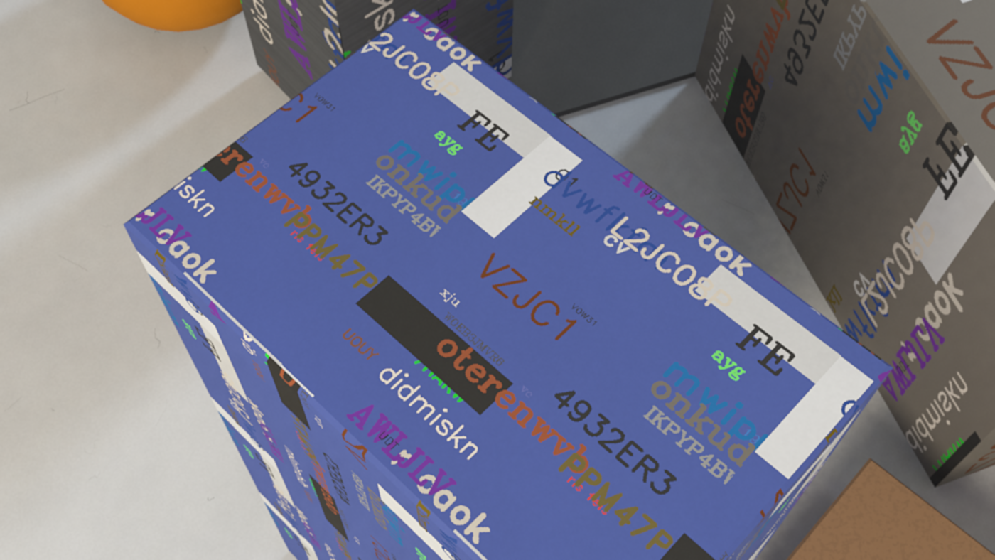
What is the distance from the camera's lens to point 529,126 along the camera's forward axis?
0.191 metres

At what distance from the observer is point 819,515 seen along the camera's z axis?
0.342m

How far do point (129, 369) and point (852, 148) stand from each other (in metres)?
0.234

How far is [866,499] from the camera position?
0.308 metres

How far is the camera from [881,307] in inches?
13.55

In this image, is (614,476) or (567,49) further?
(567,49)

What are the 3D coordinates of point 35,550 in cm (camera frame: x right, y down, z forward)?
(-13.6, 8.0, 33.5)

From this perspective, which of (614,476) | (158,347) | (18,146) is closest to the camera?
(614,476)

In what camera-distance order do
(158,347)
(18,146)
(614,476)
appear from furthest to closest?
1. (18,146)
2. (158,347)
3. (614,476)

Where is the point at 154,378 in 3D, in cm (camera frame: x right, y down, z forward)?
(-10.9, 3.1, 36.3)

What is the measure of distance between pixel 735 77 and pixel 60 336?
242 millimetres

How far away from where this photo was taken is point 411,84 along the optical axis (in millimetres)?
195

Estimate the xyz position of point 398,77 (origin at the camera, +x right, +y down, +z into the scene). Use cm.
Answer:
(-1.7, -3.5, 19.6)

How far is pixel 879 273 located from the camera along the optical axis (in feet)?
1.114

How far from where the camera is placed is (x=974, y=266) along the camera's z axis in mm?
292

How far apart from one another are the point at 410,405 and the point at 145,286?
23.9cm

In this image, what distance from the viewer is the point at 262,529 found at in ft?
1.110

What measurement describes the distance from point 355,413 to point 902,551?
0.194 m

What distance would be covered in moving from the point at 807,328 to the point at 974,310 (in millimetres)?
148

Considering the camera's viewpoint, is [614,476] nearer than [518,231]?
Yes

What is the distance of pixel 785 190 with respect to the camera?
382 mm

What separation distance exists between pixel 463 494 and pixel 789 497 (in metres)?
0.058
